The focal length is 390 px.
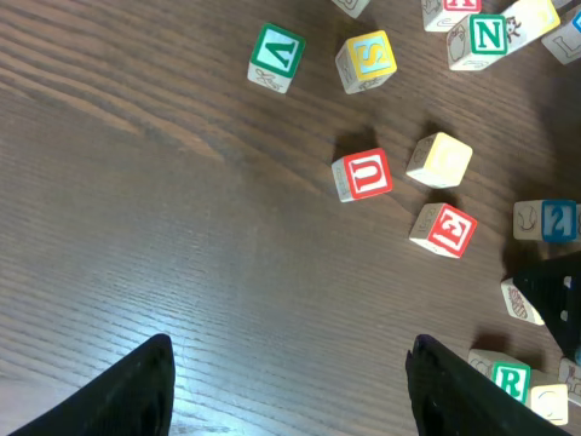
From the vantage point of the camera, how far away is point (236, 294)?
28.2 cm

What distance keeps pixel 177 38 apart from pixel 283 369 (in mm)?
251

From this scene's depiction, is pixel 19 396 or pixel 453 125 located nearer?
pixel 19 396

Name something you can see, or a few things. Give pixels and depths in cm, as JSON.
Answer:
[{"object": "pale block", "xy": [439, 160], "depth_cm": 27.4}]

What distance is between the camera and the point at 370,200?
0.979 feet

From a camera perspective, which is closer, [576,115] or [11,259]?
[11,259]

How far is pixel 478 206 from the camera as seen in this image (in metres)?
0.312

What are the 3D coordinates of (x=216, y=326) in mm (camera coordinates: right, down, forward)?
(-53, 77, 280)

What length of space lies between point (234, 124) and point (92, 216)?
117 mm

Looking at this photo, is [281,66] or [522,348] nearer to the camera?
[281,66]

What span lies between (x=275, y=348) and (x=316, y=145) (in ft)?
0.496

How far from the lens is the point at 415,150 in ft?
0.980

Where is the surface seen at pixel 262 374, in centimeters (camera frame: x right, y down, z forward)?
(-2.1, 11.3, 28.4)

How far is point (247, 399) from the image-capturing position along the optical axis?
282 mm

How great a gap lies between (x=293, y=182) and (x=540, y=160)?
0.206 metres

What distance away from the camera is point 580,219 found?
1.035 ft

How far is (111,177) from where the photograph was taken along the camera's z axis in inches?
10.65

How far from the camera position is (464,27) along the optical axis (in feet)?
0.935
